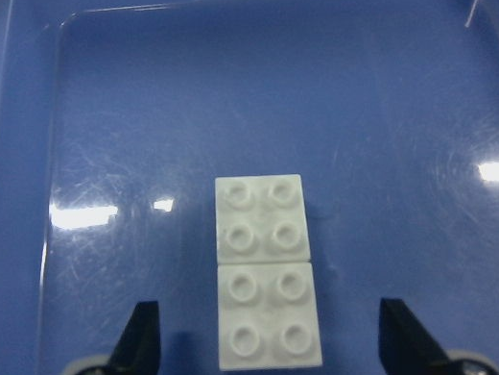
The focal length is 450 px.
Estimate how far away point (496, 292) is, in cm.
16.5
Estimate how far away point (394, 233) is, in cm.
17.6
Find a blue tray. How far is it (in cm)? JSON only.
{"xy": [149, 62], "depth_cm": 21.4}
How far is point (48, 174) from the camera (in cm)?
18.7
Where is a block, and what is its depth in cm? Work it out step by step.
Pixel: (268, 322)
Opposite edges: (267, 264), (270, 367)
Size in pixels = √((270 - 267)² + (367 - 264)²) = 103 px
Actual size ≈ 3.1 cm
Distance = focal length × actual size / size in pixels = 450 × 3.1 / 103 = 13.5 cm
